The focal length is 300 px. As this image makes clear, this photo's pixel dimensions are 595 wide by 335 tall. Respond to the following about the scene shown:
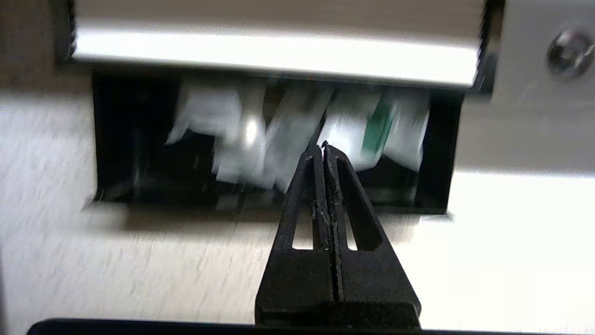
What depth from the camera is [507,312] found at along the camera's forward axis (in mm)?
246

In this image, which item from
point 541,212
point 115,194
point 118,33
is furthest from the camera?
point 541,212

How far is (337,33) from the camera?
14.9 cm

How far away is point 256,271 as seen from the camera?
0.24m

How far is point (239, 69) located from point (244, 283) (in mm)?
165

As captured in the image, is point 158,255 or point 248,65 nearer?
point 248,65

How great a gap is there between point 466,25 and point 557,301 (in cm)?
23.8

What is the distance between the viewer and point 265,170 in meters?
0.21

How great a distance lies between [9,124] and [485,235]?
35.9 centimetres

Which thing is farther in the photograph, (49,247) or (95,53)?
(49,247)

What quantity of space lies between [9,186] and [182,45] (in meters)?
0.18

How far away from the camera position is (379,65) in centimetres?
15.3

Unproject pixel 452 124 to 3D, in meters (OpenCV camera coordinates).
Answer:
(0.093, -0.028, 0.180)

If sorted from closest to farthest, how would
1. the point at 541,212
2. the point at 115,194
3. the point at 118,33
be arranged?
the point at 118,33
the point at 115,194
the point at 541,212

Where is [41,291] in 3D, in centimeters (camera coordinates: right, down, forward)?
(-19.7, 9.2, 22.9)

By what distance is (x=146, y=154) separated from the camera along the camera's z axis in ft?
0.67

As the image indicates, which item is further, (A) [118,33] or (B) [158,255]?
(B) [158,255]

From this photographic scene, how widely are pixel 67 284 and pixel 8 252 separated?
0.05m

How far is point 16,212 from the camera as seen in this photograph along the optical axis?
21.7 centimetres

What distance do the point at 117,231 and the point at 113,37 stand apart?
14.5 centimetres

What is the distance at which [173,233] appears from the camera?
0.747ft

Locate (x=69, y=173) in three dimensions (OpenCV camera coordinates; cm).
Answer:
(-16.5, 0.2, 21.5)

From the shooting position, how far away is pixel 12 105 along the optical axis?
20.5cm
